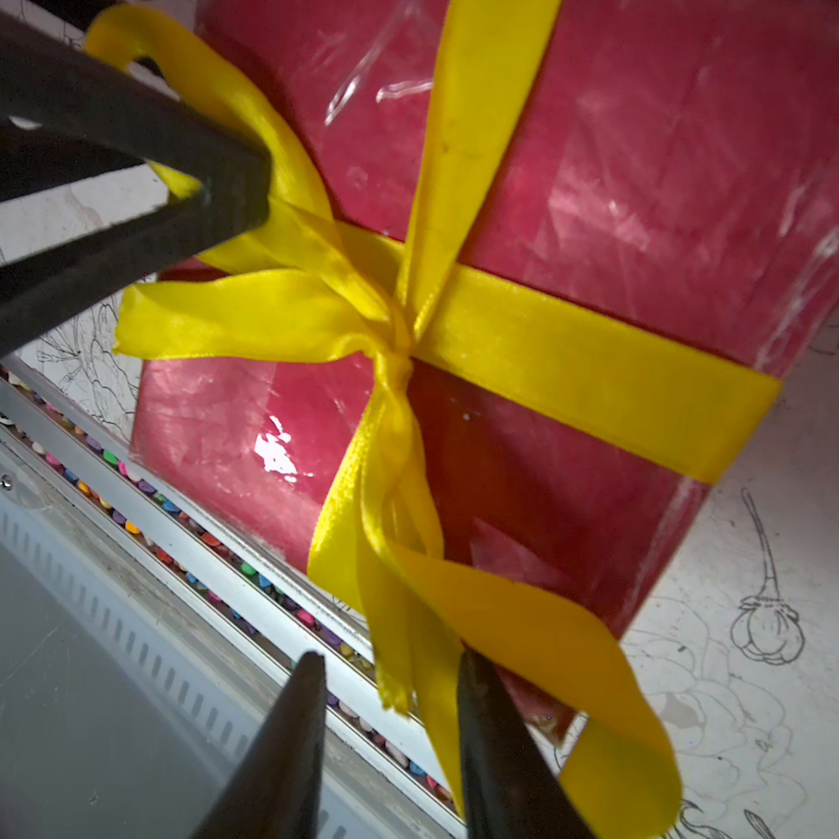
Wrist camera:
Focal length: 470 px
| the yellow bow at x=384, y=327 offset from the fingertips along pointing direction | 3.0 centimeters |
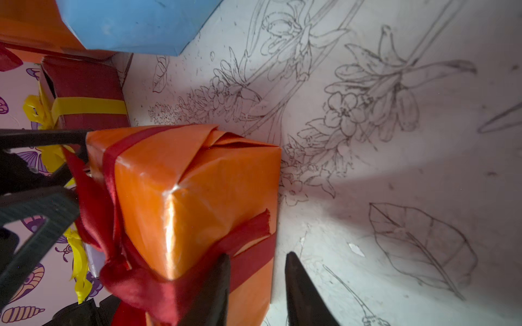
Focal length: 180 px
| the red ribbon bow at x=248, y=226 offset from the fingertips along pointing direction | 1.5 centimeters |
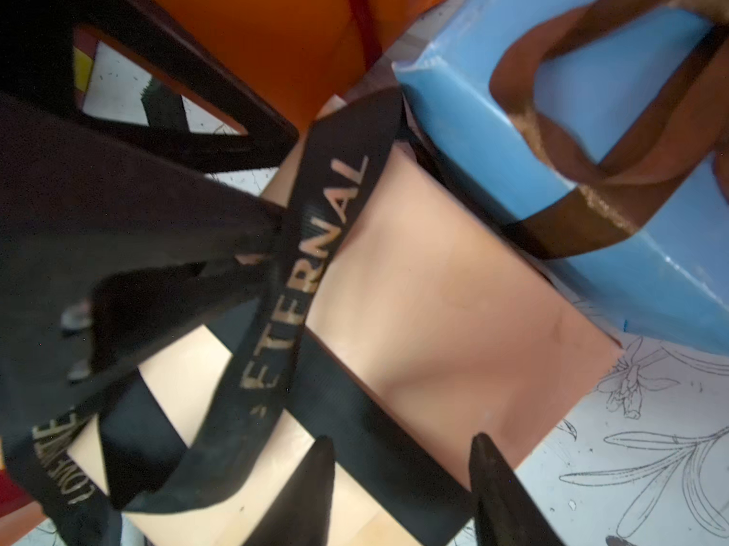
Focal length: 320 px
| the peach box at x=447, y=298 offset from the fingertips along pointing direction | 3.1 centimeters |
